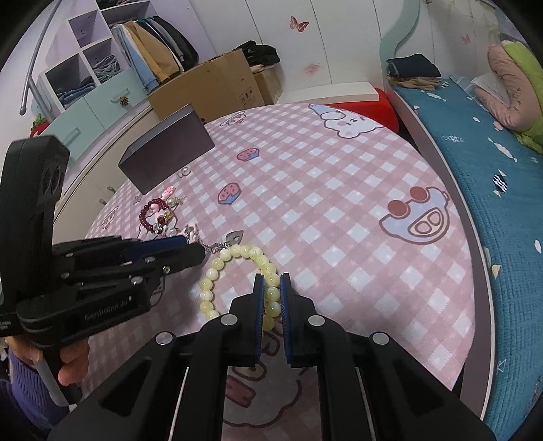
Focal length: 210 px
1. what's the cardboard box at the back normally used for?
storing or shipping things
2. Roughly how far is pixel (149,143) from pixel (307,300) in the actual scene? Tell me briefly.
Looks like 0.291 m.
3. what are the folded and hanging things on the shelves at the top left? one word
clothes
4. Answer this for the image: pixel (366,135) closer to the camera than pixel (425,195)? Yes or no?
no
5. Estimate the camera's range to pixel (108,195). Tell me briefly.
Somewhere near 0.686 m.
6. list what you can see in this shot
A black gripper, a beaded strand and other jewelry, a dark box, a pink checked surface with cartoon prints, a cardboard box, shelves of clothes and a blue patterned fabric at the right.
